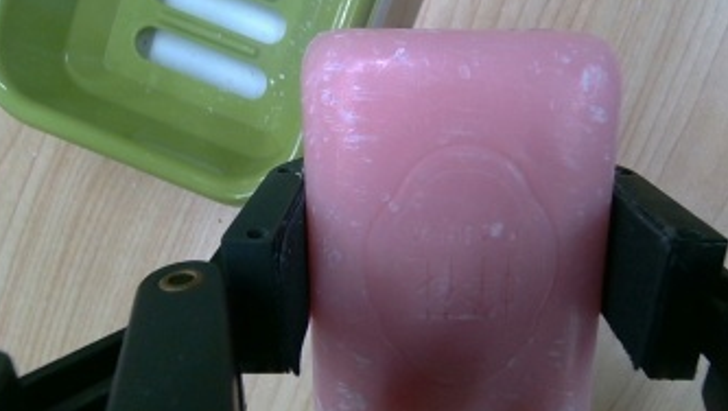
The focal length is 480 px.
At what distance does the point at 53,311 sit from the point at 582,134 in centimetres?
18.6

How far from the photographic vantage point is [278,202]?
0.258 ft

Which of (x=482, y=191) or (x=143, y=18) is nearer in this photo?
(x=482, y=191)

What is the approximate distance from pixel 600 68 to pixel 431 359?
0.161 ft

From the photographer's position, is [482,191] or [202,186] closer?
[482,191]

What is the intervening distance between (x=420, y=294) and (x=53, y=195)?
15.1 centimetres

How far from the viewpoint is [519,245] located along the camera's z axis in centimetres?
6.7

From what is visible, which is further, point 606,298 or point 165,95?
point 165,95

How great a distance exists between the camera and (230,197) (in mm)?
121

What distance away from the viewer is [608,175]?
0.222ft

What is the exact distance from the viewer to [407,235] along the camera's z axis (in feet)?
0.22

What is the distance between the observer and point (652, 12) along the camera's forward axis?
5.18 inches

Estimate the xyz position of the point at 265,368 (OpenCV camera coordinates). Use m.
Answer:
(-0.015, 0.025, 0.074)

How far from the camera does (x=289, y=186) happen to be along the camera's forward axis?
8.3cm

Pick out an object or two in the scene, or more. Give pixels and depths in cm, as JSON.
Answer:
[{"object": "green soap dish", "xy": [143, 44], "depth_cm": 14.3}]

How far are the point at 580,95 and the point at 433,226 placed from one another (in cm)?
2.7

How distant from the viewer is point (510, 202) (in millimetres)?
66

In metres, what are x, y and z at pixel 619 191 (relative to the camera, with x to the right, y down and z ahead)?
(0.042, -0.002, 0.074)
